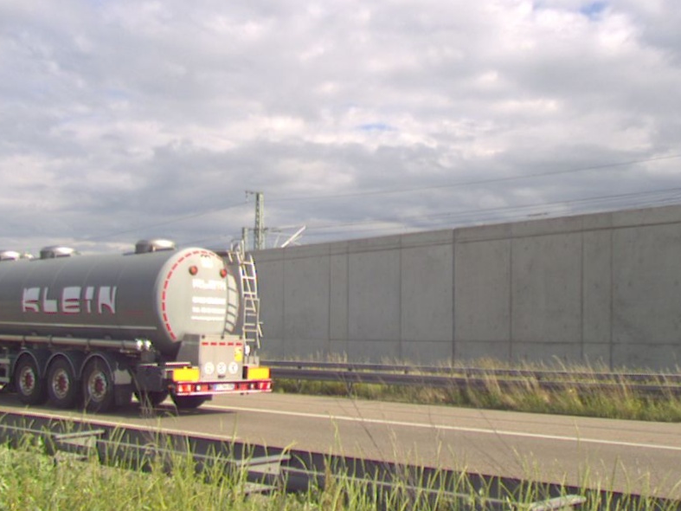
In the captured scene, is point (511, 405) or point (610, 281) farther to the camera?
point (610, 281)

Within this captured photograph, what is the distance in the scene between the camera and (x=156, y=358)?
1884cm

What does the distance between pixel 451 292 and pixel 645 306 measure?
6.56 metres

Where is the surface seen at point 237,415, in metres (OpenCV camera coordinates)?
(-2.10, 3.13, 17.20)

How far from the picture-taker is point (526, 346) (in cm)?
2682

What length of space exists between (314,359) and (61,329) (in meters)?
6.23

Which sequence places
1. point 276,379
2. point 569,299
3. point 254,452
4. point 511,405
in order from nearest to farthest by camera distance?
point 254,452
point 276,379
point 511,405
point 569,299

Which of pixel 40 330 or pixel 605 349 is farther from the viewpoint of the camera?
pixel 605 349

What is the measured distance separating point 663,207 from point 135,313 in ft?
50.7

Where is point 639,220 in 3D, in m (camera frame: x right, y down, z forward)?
(8.48, -0.95, 24.87)

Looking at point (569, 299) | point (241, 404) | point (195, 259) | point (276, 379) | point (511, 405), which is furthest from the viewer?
point (569, 299)

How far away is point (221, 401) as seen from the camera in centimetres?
1733

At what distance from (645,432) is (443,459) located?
230 inches

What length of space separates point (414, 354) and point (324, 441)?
1683cm

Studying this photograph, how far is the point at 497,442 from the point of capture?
505 inches

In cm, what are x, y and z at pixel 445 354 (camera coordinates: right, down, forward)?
(348, 322, 2870)

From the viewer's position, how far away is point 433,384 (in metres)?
22.2

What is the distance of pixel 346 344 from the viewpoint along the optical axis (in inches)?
1241

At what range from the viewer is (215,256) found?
600 inches

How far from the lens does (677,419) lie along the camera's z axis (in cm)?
1747

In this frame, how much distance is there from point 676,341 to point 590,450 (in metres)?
13.3

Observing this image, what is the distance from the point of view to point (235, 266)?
48.2 feet

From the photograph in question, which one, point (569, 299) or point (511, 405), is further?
point (569, 299)
